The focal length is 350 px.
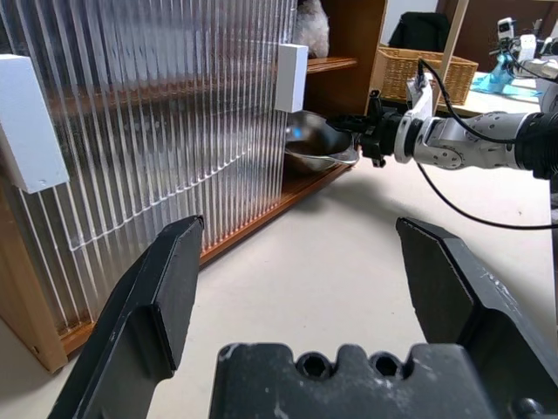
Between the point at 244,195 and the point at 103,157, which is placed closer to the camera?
the point at 103,157

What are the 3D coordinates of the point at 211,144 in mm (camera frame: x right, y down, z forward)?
(-55, -54, 281)

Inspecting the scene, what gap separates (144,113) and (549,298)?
1.255ft

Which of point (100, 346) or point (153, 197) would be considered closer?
point (100, 346)

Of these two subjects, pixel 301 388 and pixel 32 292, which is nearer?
pixel 301 388

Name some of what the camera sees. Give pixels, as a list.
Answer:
- wicker basket [398, 72]

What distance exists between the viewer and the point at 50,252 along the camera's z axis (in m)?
0.202

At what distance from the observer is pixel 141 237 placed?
0.250m

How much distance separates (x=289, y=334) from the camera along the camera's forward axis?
0.260 metres

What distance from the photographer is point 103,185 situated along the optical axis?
21.3 cm

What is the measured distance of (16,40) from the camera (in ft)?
0.511

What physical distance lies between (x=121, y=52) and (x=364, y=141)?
337 mm

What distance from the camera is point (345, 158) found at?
0.457 meters

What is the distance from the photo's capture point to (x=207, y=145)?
10.91 inches

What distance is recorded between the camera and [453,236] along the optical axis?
87mm

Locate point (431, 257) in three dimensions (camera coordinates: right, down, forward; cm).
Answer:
(4.0, 1.2, 8.9)

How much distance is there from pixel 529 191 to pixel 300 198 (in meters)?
0.378

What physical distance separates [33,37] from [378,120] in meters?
0.385
